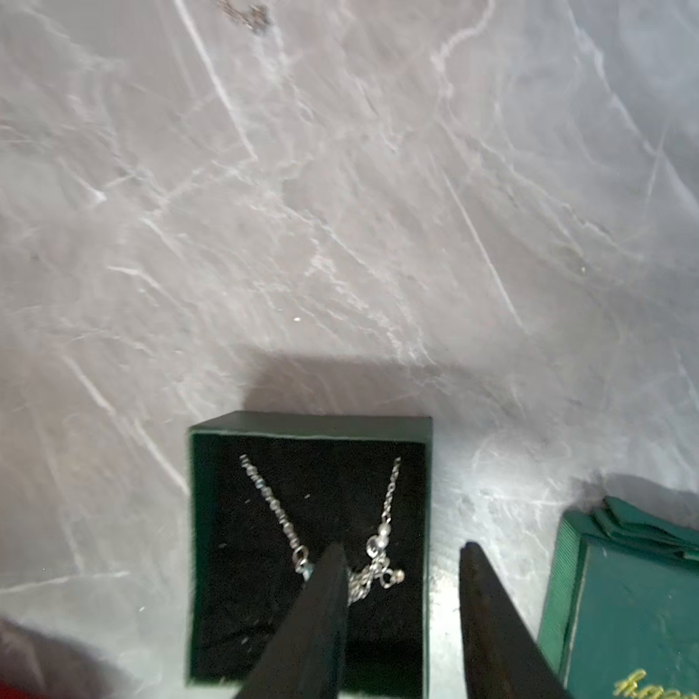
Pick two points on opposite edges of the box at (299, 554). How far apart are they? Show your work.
Real span ≈ 8.2 cm
Opposite edges: (192, 552), (428, 557)
Apparent span = √((428 − 192)² + (557 − 552)²) = 236 px
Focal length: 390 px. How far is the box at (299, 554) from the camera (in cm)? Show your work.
Distance from the camera = focal length × real span ÷ apparent span = 390 × 8.2 ÷ 236 = 13.6 cm
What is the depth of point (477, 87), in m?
0.156
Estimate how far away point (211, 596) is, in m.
0.141
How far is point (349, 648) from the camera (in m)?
0.138
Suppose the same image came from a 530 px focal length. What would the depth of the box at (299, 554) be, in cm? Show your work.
Distance from the camera = focal length × real span ÷ apparent span = 530 × 8.2 ÷ 236 = 18.4 cm
